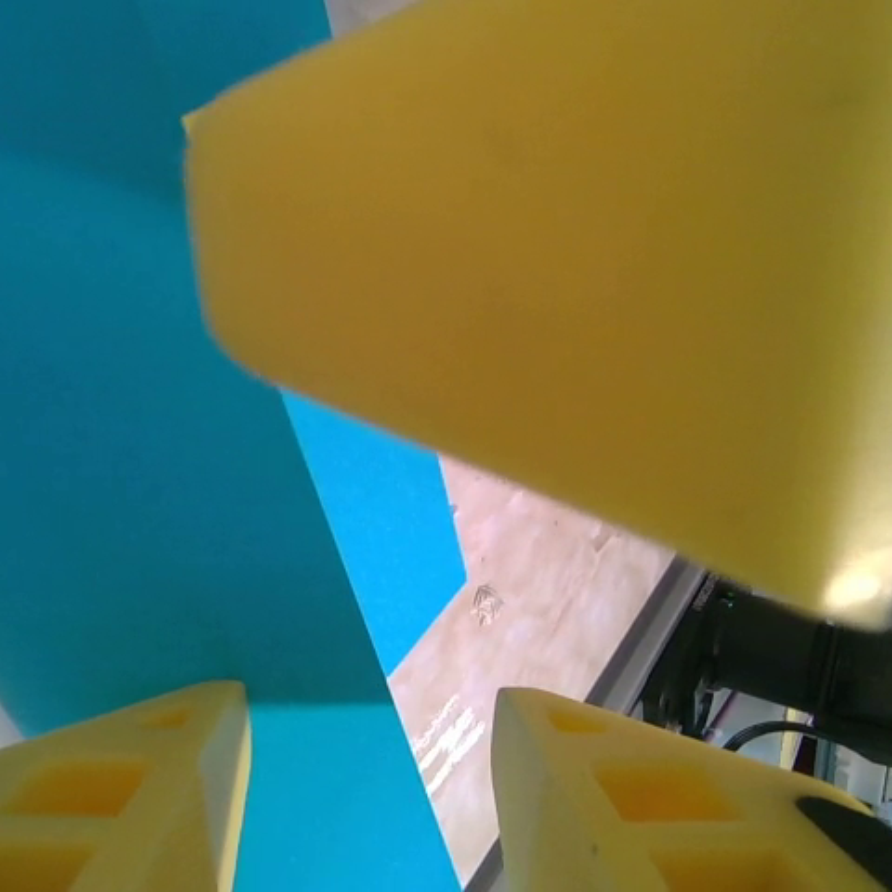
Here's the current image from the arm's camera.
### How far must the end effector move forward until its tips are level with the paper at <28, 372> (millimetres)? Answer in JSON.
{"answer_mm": 8}

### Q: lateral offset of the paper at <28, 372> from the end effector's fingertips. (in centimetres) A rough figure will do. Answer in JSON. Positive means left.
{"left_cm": 4}

